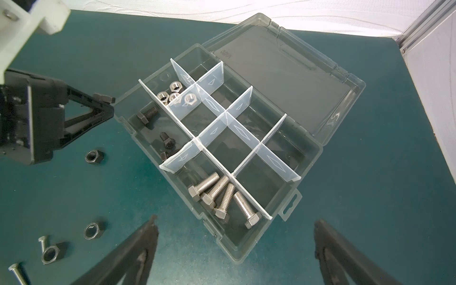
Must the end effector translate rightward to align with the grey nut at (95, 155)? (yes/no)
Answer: No.
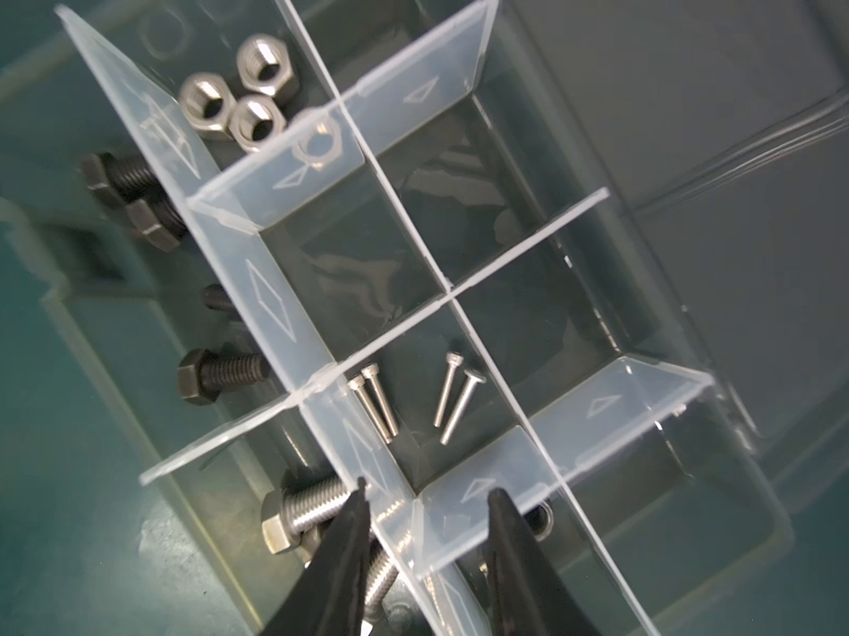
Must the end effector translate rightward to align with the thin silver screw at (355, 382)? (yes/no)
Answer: No.
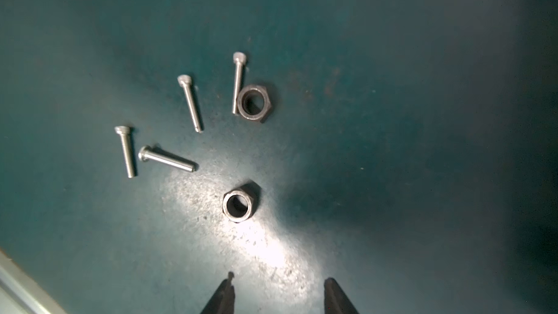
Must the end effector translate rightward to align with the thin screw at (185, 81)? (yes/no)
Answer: No.
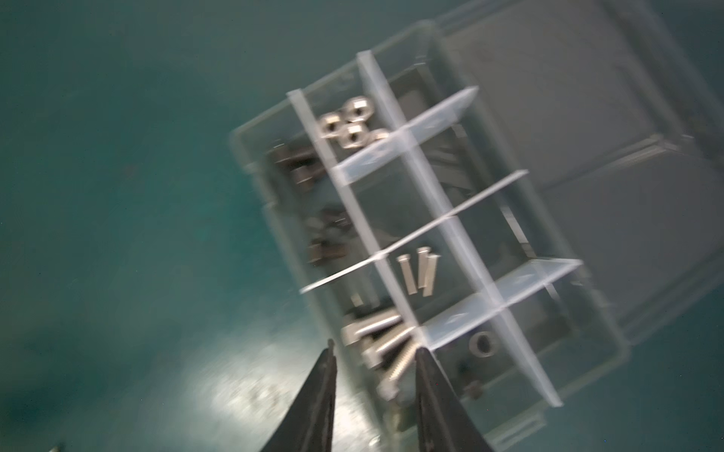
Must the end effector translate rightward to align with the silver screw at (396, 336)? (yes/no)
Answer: Yes.
